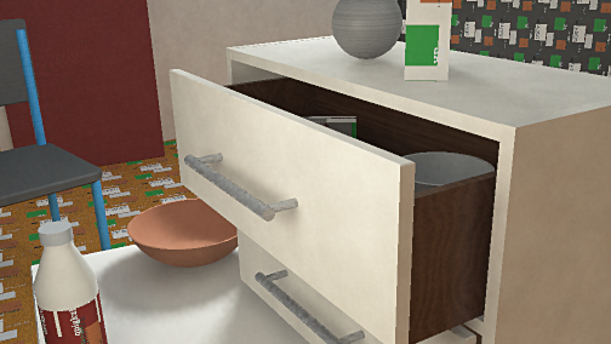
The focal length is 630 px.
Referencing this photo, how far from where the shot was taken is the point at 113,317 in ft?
2.579

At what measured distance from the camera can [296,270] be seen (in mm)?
536

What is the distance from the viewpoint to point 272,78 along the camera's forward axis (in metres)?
0.792

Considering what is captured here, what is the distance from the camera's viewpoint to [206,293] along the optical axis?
83.6 centimetres

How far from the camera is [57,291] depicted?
0.591 meters

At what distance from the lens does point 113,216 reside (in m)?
2.636

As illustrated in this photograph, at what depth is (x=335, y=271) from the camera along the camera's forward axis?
1.571 ft

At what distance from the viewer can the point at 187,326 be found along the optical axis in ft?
2.503

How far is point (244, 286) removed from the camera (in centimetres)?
85.1

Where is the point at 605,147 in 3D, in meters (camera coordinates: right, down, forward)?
(0.220, -0.018, 0.461)
